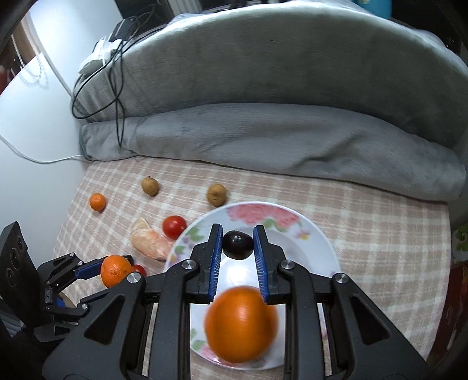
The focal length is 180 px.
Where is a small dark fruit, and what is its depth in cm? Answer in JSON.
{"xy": [237, 245], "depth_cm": 11.6}
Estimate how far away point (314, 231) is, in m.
0.157
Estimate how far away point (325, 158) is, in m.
0.200
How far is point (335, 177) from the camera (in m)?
0.206
